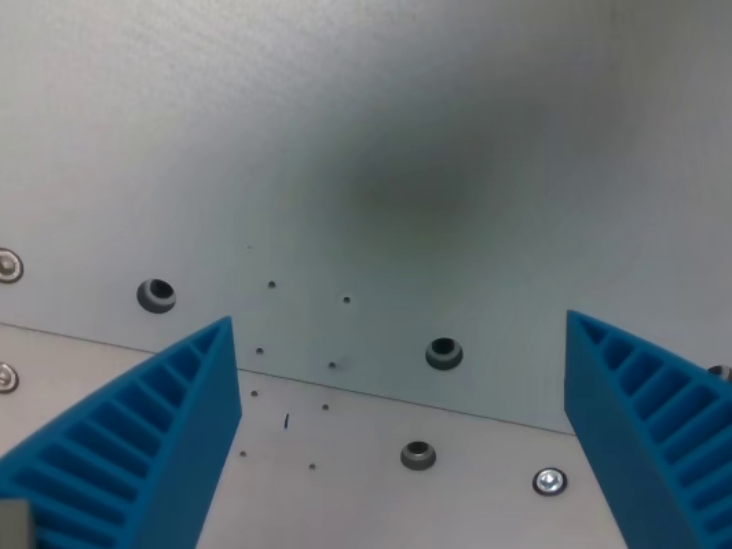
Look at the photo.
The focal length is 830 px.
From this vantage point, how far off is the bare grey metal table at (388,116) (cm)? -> The bare grey metal table at (388,116) appears at a camera distance of 36.4 cm.
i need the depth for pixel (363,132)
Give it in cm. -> In camera coordinates, pixel (363,132) has a depth of 36.7 cm.
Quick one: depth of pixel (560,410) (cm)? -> The z-distance from the camera to pixel (560,410) is 41.7 cm.
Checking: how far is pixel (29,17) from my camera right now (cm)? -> Pixel (29,17) lies at roughly 35.2 cm from the camera.
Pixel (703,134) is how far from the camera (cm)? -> The z-distance from the camera to pixel (703,134) is 36.4 cm.
